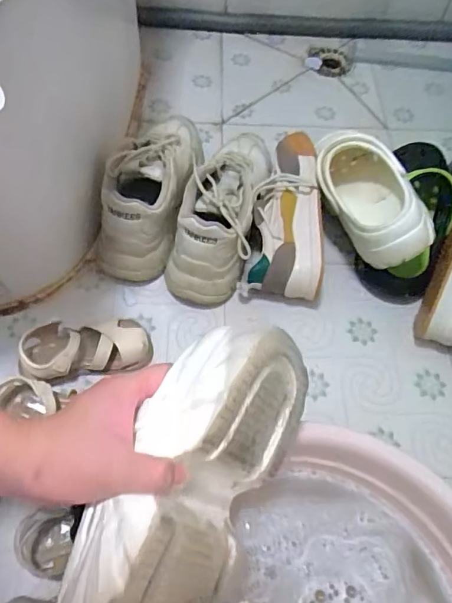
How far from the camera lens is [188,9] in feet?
3.053

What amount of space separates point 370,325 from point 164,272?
0.966ft

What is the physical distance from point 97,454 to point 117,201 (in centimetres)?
36.6

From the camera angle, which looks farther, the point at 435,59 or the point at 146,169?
the point at 435,59

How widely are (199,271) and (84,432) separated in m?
0.329

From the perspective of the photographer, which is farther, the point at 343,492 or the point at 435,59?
the point at 435,59

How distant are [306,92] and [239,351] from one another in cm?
73.4

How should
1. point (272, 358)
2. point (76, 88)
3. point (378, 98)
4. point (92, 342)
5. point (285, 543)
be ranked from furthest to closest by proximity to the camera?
point (76, 88) → point (378, 98) → point (92, 342) → point (285, 543) → point (272, 358)

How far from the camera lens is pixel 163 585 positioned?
0.946 ft

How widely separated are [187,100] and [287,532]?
736 mm

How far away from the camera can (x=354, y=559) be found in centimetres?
42.4

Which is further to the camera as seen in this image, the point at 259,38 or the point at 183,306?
the point at 259,38

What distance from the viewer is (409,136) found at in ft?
2.787

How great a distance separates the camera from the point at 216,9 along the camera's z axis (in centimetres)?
90.9

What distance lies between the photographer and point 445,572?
425mm

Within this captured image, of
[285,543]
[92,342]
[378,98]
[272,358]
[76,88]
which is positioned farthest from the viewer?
[76,88]

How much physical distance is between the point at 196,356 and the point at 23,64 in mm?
1108

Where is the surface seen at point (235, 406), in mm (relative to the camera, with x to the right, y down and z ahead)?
(6, 70, 317)

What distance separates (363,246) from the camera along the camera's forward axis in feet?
1.973

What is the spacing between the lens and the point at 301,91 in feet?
2.975

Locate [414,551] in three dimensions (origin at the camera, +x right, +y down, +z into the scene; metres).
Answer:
(0.172, 0.229, 0.433)

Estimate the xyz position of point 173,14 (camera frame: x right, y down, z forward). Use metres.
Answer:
(-0.106, -0.578, 0.956)

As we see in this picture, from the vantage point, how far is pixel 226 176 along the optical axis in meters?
0.675
